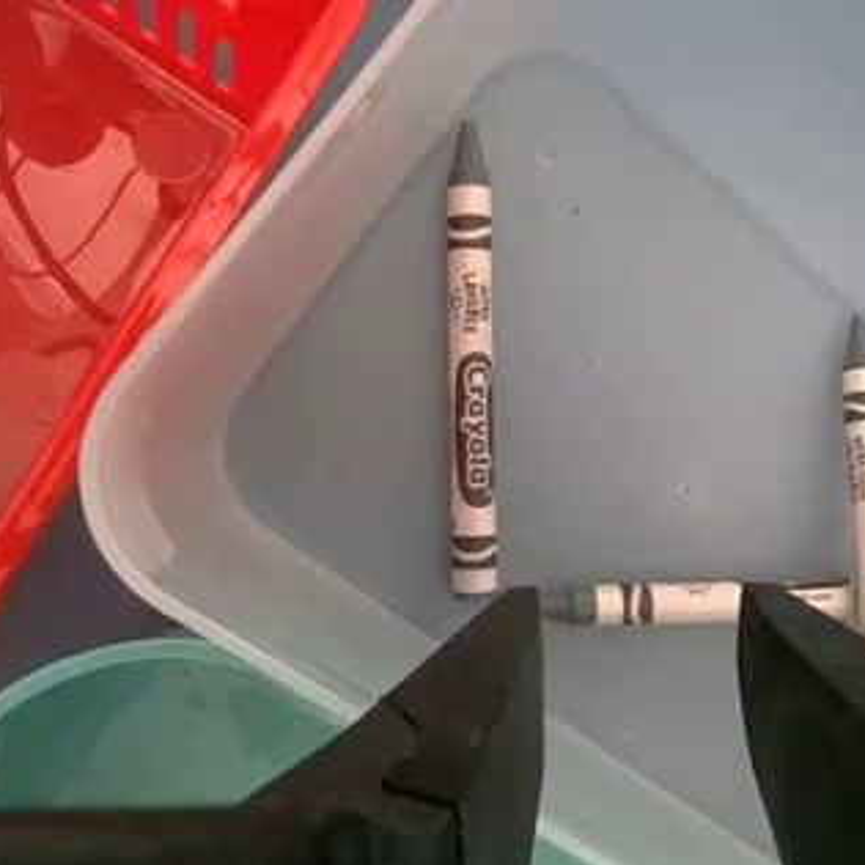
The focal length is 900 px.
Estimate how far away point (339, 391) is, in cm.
16.7
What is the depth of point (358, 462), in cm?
16.9
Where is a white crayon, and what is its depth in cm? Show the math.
Pixel: (468, 179)
Edges: (467, 122), (475, 597)
Apparent size = sqrt((475 - 467)^2 + (597 - 122)^2) = 475 px
Physical size ≈ 8.9 cm
Distance = focal length * physical size / apparent size = 900 * 8.9 / 475 = 16.9 cm
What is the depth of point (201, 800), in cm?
16.5
